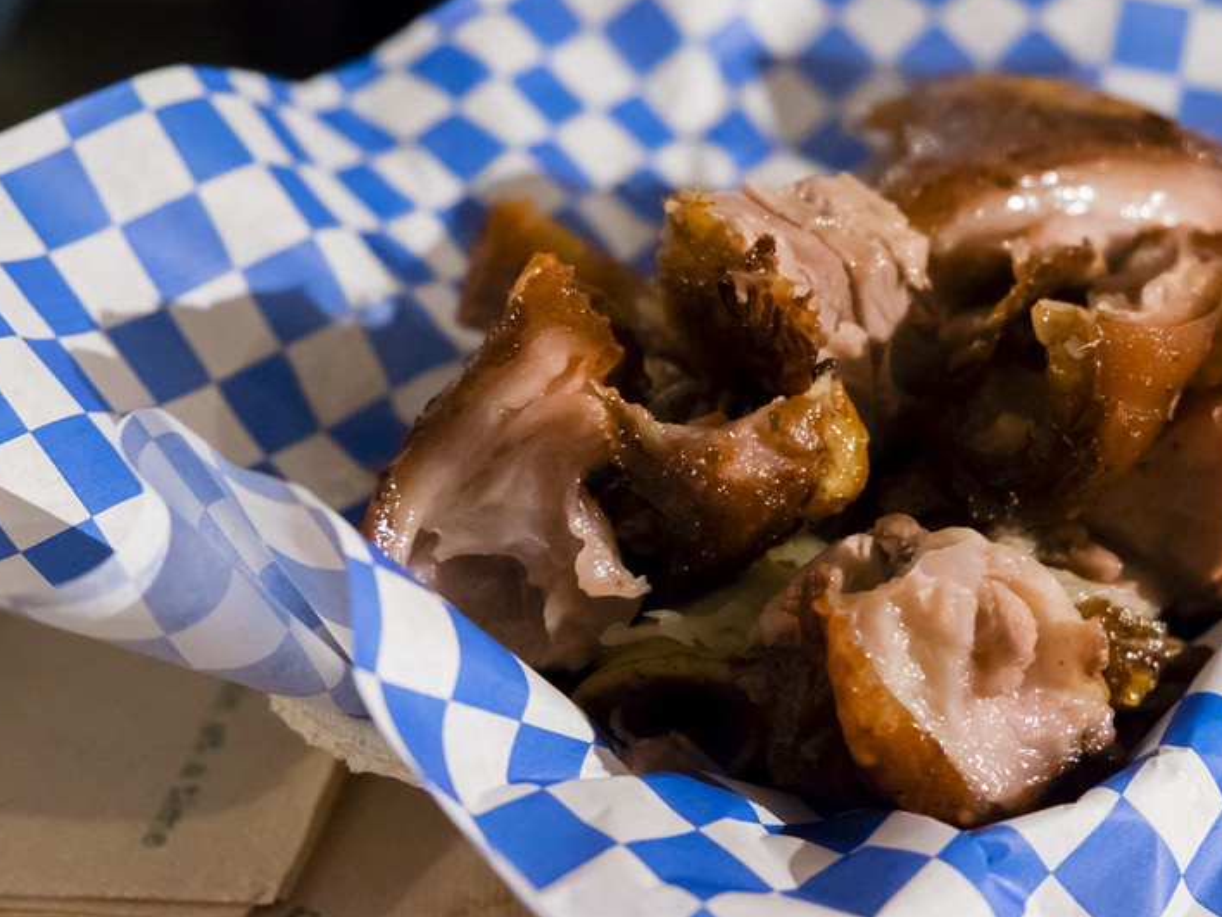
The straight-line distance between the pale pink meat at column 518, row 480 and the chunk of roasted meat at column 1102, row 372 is 3 inches.
